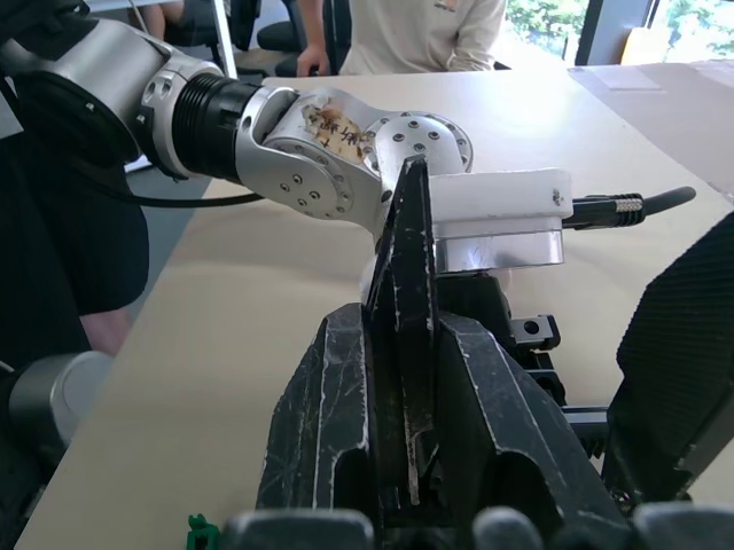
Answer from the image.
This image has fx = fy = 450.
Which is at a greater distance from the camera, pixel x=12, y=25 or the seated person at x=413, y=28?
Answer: the seated person at x=413, y=28
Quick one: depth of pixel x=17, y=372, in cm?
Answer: 34.4 centimetres
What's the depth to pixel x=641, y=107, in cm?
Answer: 45.2 centimetres
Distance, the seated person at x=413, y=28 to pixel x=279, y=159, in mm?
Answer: 942 millimetres
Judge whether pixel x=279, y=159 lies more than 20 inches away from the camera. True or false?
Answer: false
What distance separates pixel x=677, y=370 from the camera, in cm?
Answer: 8.4 centimetres
